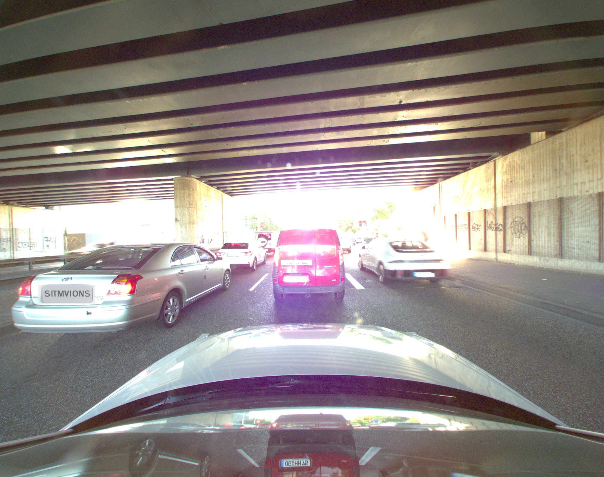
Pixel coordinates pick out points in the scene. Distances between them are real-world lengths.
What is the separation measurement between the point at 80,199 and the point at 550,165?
3146cm

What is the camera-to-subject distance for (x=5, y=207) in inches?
766

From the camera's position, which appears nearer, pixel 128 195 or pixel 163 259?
pixel 163 259

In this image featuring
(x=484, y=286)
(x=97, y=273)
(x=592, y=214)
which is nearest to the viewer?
(x=97, y=273)

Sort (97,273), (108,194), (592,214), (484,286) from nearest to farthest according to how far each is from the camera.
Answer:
(97,273) < (484,286) < (592,214) < (108,194)

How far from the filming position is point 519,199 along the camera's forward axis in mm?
9058

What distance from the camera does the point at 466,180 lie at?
39.6 feet

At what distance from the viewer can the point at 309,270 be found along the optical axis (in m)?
5.17

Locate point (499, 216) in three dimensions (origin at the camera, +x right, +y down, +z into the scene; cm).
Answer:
(862, -91, 1006)

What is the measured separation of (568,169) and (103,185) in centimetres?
2353

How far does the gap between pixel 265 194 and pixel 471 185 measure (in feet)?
47.4

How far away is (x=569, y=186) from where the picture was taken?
7.30 metres

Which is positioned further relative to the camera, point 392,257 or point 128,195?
point 128,195

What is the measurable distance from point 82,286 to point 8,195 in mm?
25799

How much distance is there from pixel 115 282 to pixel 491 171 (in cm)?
1379

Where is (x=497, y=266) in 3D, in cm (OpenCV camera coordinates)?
(749, 114, 884)

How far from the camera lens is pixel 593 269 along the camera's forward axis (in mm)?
6755

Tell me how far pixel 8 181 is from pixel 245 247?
1858cm

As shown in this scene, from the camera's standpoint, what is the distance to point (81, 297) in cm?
305

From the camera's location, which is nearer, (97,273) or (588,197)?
(97,273)

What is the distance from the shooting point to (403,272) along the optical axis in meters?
6.27

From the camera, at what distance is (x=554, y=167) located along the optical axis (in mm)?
7722

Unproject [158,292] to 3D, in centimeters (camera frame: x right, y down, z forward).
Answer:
(-231, 85, 352)
